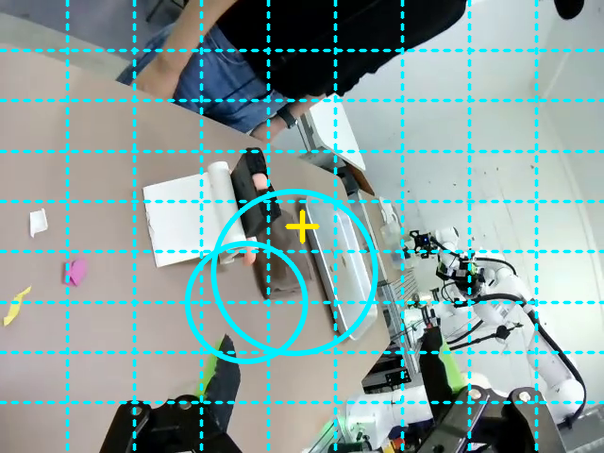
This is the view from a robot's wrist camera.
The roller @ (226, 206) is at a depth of 0.39 meters.
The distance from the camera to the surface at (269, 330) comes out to 0.54 meters.
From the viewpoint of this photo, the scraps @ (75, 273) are 0.28 meters away.
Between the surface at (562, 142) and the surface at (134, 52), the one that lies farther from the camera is the surface at (562, 142).
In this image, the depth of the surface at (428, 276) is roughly 3.06 meters.
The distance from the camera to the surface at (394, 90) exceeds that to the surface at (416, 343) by 0.84 meters.
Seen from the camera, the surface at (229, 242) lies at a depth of 0.39 meters.
